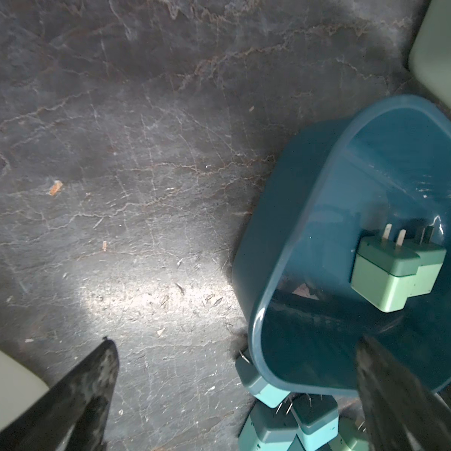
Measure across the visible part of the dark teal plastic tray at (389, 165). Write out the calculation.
Real size ≈ 16.3 cm
Edges: (306, 392), (448, 121)
Apparent size = sqrt((448 - 306)^2 + (392 - 121)^2) = 306 px
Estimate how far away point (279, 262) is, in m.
0.117
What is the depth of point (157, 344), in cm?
18.3
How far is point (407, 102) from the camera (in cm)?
11.9
